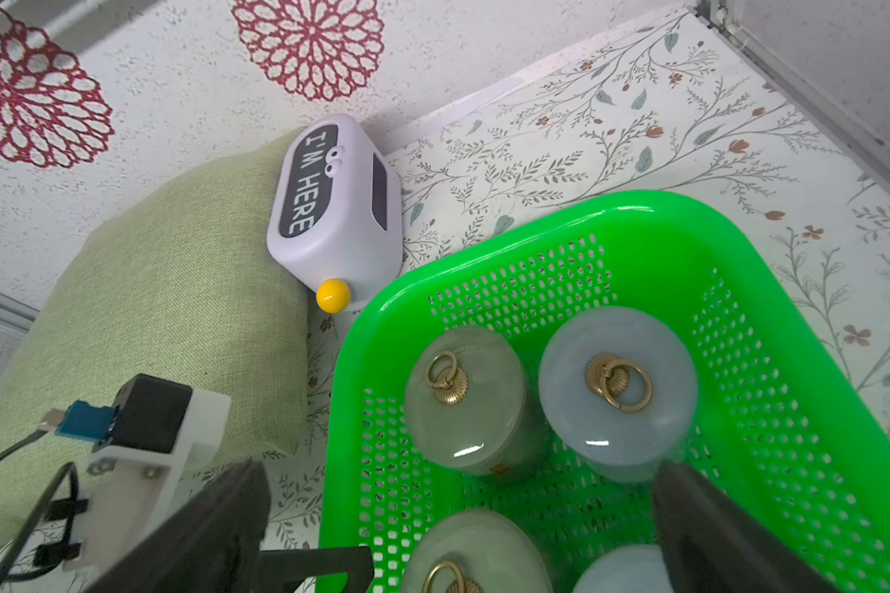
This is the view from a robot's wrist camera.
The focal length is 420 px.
Question: Euclidean distance, fingertips → the small yellow ball?
(a) 0.615 m
(b) 0.314 m
Answer: b

Question: If the hand keeps moving straight where it points, how far until the fingertips are level with the green pillow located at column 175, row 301?
(a) 0.143 m
(b) 0.260 m
(c) 0.471 m
(d) 0.079 m
Answer: b

Question: Do you need to move left to be aligned with the green pillow?
(a) No
(b) Yes
Answer: b

